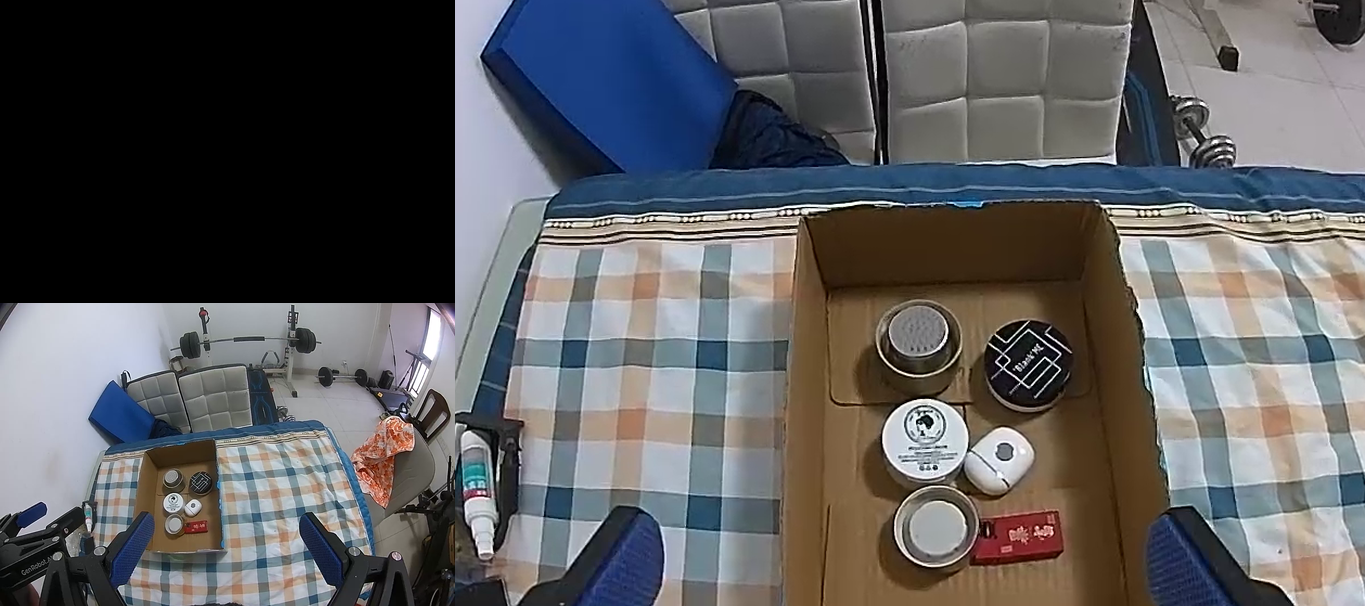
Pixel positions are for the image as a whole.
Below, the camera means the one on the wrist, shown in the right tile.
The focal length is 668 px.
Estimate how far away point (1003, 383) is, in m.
0.548
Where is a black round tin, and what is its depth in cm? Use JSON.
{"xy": [1027, 362], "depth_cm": 55.5}
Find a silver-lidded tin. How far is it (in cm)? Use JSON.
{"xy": [934, 528], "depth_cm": 49.0}
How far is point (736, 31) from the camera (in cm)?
103.5
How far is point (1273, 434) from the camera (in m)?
0.542
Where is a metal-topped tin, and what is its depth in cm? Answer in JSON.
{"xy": [919, 337], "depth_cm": 54.0}
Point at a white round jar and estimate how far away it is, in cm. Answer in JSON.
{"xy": [924, 439], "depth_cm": 51.9}
